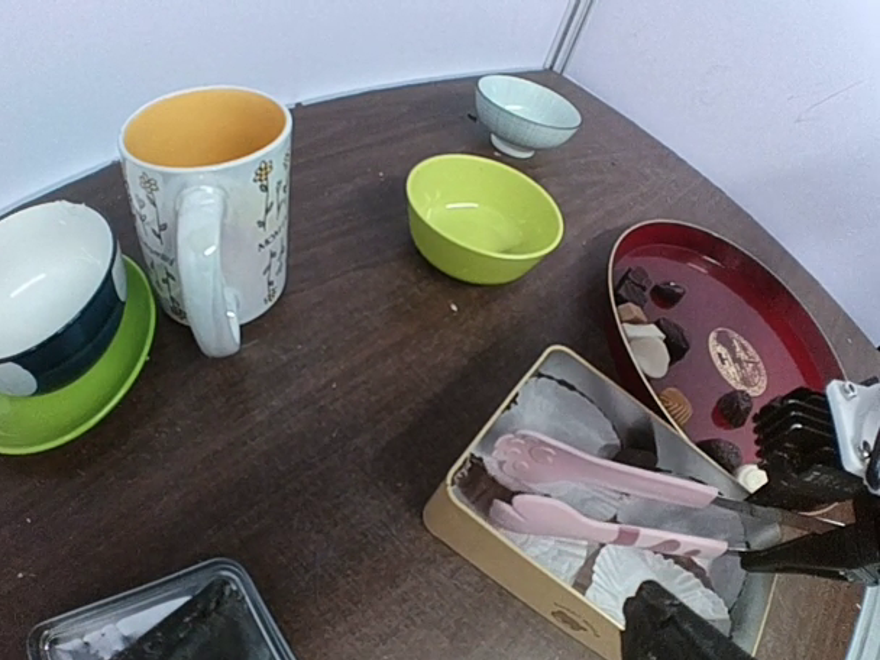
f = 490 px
Quick one, camera's view: which side of the lid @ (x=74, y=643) is closer to the gripper, right or left? right
Pulling the flowered mug to centre it in the picture: is the leading edge its right or left side? right
If the flowered mug were put where the lid is and the lid where the flowered mug is, would the lid be moving toward the camera? no
